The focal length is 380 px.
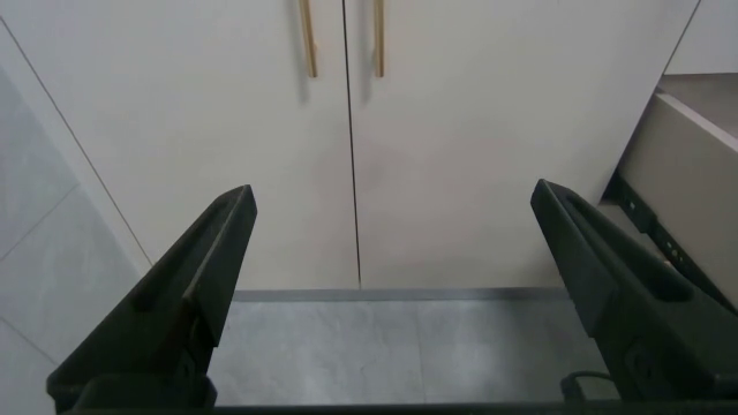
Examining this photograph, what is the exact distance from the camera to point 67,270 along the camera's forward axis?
57.4 cm

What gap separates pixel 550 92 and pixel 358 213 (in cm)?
34.5

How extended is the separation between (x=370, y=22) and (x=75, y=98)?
0.41 metres

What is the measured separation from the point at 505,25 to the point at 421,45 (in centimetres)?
10.3

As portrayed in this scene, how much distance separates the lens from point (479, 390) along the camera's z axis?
0.75 meters

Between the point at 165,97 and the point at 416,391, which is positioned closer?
the point at 165,97

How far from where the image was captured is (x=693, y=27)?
17.87 inches

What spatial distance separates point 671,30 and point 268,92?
0.51 m

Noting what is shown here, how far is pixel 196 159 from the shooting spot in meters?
0.57

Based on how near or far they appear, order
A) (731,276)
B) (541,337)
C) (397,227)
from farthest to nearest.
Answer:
1. (541,337)
2. (397,227)
3. (731,276)

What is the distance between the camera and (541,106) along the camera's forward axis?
0.52m

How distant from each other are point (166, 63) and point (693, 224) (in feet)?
2.29

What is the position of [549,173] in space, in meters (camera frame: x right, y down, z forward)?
(0.288, -0.063, 0.597)

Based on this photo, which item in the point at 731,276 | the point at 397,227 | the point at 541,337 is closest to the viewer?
the point at 731,276

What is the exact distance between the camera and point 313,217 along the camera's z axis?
65.9cm

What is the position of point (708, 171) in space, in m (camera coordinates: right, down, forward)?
(0.406, -0.050, 0.444)

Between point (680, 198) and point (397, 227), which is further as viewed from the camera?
point (397, 227)

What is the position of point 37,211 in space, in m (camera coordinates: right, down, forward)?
(-0.469, -0.002, 0.525)

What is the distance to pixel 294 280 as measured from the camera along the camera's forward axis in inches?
30.42

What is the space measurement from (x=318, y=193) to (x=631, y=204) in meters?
0.49

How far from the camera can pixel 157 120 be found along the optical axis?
52.6 cm

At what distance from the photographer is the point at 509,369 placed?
2.570 ft

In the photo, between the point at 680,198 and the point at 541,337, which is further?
the point at 541,337
